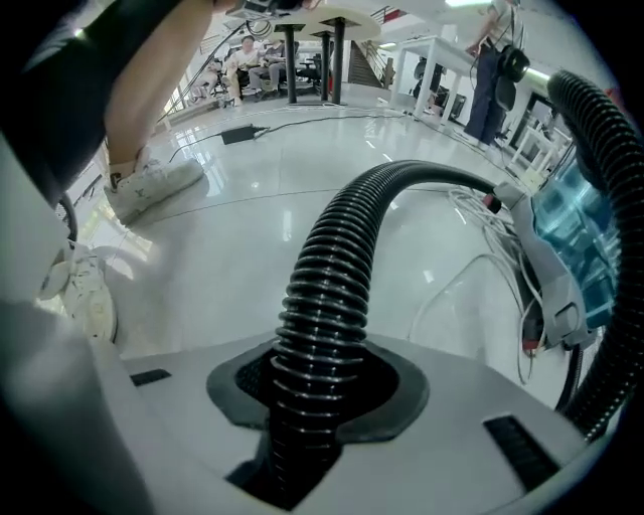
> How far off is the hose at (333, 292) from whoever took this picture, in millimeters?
74 mm.
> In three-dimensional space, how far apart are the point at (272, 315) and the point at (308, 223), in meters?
0.128 m.
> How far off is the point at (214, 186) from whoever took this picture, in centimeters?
27.3 cm.
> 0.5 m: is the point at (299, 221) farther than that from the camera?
No.
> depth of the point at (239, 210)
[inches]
9.0 in.
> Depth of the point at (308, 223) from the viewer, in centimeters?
21.1 cm.
